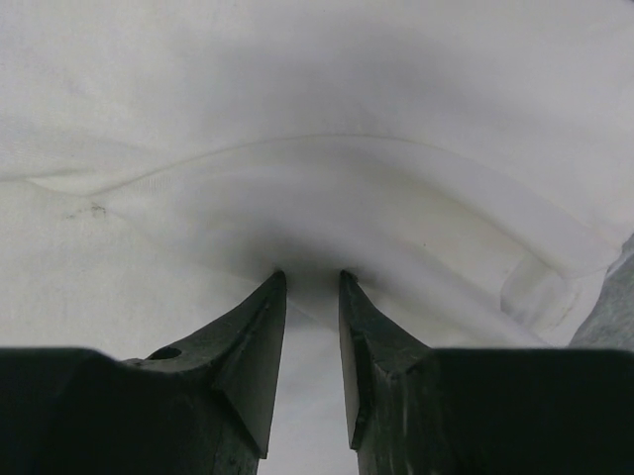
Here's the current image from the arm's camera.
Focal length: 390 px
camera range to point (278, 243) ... 6 inches.
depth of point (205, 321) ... 6 inches.
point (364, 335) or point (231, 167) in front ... Point (364, 335).
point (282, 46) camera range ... 5 inches.
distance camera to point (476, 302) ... 8 inches.
